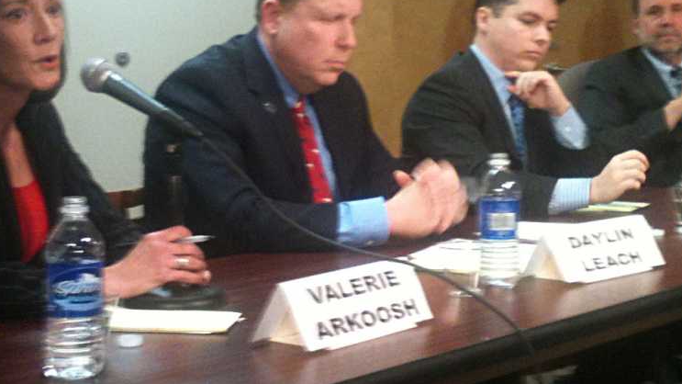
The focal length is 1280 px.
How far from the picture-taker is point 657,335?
2544 millimetres

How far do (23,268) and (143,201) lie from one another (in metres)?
0.77

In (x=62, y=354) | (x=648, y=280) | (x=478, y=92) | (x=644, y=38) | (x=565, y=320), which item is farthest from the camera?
(x=644, y=38)

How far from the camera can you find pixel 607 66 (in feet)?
12.3

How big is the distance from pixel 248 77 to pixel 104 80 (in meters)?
0.79

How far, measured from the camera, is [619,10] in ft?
17.9

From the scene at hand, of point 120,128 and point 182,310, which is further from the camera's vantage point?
point 120,128

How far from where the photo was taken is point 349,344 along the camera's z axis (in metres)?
1.52

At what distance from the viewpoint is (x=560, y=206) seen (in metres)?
2.69

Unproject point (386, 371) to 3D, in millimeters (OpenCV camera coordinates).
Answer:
(50, 195, 1395)

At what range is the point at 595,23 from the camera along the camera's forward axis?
5366mm

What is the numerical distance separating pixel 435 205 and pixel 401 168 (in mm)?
535

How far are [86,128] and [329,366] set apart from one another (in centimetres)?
288

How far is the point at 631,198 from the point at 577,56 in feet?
7.74

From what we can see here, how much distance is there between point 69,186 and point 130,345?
630mm

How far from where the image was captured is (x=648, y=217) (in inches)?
106

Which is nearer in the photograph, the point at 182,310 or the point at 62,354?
the point at 62,354

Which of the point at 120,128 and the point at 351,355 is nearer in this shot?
the point at 351,355

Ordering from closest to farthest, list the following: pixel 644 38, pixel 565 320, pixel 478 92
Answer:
pixel 565 320 → pixel 478 92 → pixel 644 38

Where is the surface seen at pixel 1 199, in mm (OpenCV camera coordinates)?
(-495, 11, 1861)

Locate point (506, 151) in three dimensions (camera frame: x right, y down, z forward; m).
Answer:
(0.39, -0.10, 2.98)

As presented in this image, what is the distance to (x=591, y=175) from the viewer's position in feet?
10.2

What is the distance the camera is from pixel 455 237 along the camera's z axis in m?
2.36
